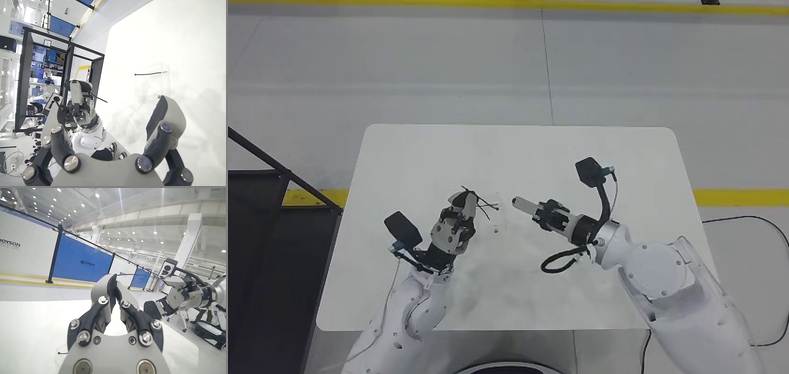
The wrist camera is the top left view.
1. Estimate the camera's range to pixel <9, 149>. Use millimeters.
That's 3218 mm.
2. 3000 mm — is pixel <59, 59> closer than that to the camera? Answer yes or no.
no
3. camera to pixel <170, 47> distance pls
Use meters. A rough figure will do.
Estimated at 0.30 m.
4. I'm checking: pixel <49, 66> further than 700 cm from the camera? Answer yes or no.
no
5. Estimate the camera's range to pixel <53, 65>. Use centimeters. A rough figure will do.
About 392 cm from the camera.
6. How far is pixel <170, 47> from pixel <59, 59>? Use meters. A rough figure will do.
About 4.53 m apart.
